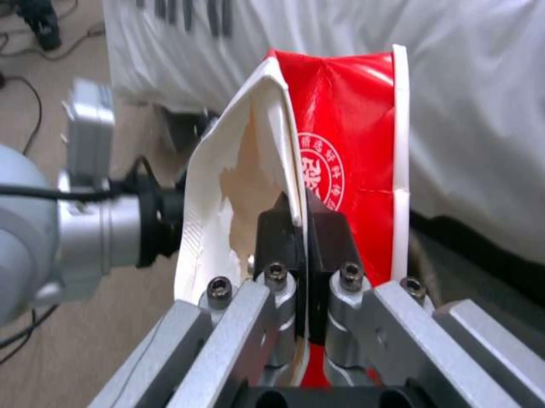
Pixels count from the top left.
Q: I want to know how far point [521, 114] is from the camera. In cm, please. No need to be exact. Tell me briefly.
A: About 17 cm.
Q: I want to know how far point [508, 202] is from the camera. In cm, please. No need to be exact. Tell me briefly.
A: About 20 cm.
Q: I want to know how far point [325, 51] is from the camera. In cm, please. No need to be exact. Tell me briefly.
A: About 22 cm.
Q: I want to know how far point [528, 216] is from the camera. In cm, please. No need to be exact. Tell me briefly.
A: About 19 cm.
